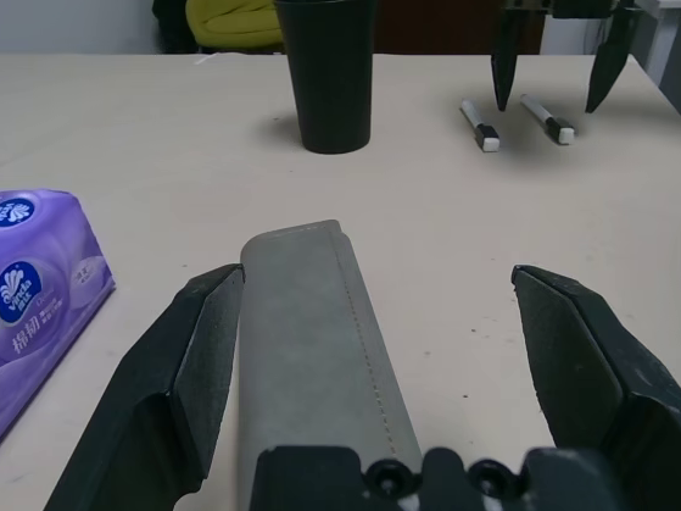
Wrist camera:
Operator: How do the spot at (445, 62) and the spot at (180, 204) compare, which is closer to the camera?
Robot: the spot at (180, 204)
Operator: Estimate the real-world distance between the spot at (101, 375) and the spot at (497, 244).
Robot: 8.9 inches
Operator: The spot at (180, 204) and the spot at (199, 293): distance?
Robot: 10.9 inches
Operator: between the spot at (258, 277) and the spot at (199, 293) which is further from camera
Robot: the spot at (258, 277)
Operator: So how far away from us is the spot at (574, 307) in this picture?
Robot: 3.9 inches
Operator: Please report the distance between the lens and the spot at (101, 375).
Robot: 8.8 inches
